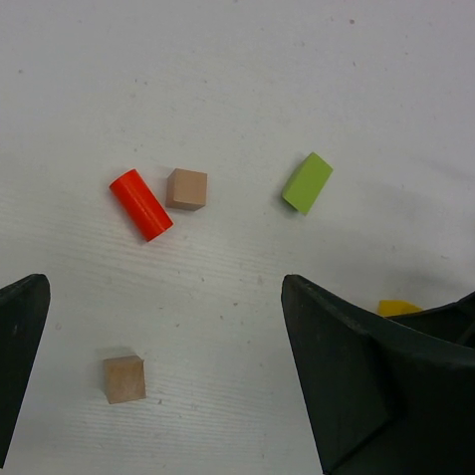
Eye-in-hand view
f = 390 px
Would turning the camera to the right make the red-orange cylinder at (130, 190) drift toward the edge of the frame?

yes

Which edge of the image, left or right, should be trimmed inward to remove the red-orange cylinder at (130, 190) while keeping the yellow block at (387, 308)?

left

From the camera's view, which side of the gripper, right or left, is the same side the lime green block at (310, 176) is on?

right

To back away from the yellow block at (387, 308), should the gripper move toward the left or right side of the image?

left

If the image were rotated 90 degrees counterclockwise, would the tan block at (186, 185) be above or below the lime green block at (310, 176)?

below

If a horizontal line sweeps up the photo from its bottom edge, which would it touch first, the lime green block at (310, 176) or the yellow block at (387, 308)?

the yellow block

